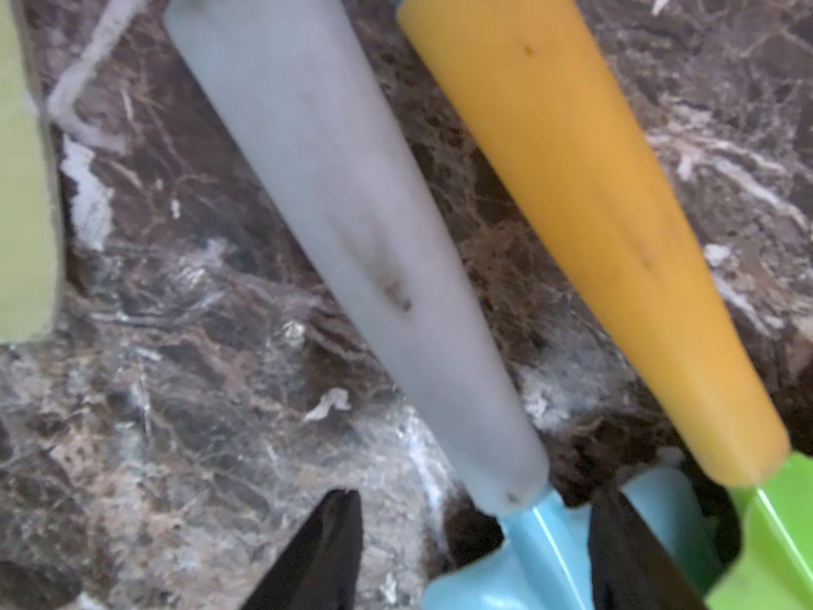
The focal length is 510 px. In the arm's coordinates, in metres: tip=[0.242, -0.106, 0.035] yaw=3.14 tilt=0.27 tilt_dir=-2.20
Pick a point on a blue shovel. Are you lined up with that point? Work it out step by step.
Blue shovel: pixel (519, 601)
Where the gripper would land: (471, 502)
Offset right in the image ≈ 0.011 m
Offset up in the image ≈ -0.029 m
Image right, in the arm's axes = (cos(yaw), sin(yaw)) = (cos(3.14), sin(3.14)) = (-1.000, 0.002)
Image up, in the arm's axes = (-sin(yaw), cos(yaw)) = (-0.002, -1.000)
Move = offset right × image right + offset up × image up = 0.011 × (-1.000, 0.002) + (-0.029) × (-0.002, -1.000) = (-0.011, 0.029) m
Goal = tip + move = (0.242, -0.106) + (-0.011, 0.029) = (0.231, -0.077) m
Length of the move = √((-0.011)² + 0.029²) = 0.031 m
Lined up (within 0.02 m)? 0.031 ≥ 0.02, so no
